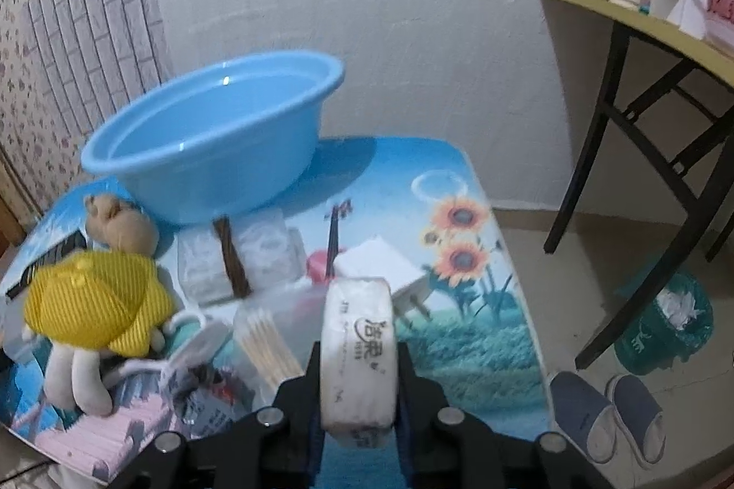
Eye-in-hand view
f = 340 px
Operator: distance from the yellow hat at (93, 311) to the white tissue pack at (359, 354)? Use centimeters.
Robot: Roughly 17.0 cm in a straight line.
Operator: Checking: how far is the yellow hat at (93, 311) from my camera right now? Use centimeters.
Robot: It's about 15.5 cm away.
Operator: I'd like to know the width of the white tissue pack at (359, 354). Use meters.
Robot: 0.023 m or so.
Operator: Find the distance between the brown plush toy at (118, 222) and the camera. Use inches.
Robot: Estimated at 8.8 in.
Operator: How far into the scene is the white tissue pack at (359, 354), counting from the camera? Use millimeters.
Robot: Roughly 97 mm.
